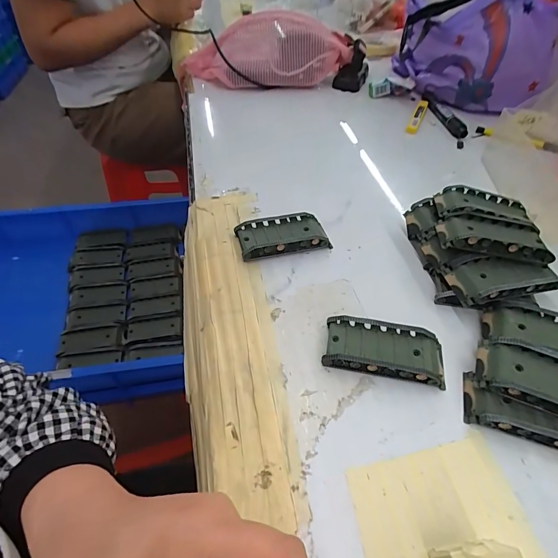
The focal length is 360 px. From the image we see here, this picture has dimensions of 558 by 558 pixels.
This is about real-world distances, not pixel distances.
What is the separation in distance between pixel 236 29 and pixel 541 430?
71.4 centimetres

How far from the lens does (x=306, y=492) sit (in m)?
0.235

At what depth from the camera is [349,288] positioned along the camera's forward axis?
0.352 metres

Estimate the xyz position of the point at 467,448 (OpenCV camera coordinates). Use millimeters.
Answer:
(135, 122, 256)

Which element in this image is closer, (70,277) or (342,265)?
(342,265)

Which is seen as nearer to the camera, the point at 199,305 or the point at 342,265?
the point at 199,305

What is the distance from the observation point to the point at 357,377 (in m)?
0.290

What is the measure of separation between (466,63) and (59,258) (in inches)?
31.13

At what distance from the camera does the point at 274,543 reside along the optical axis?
14.0 centimetres

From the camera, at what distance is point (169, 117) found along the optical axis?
92.2 centimetres

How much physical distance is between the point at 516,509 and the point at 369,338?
145 millimetres

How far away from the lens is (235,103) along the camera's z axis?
67.8 cm

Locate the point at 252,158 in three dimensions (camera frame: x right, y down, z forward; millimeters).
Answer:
(-63, -284, 841)

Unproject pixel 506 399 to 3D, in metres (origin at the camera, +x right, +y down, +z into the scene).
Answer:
(0.170, 0.090, 0.266)

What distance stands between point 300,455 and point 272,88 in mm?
616

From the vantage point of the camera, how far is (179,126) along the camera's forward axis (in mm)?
948

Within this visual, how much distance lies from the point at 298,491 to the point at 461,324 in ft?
0.674

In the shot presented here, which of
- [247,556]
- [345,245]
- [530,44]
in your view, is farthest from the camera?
[530,44]

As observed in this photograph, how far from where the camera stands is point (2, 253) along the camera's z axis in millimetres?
676

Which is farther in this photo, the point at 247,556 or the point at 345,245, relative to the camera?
the point at 345,245

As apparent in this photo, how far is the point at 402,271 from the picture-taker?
1.228 feet

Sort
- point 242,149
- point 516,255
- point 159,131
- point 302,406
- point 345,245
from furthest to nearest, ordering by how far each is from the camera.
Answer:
point 159,131, point 242,149, point 345,245, point 516,255, point 302,406

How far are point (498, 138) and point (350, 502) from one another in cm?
49.5
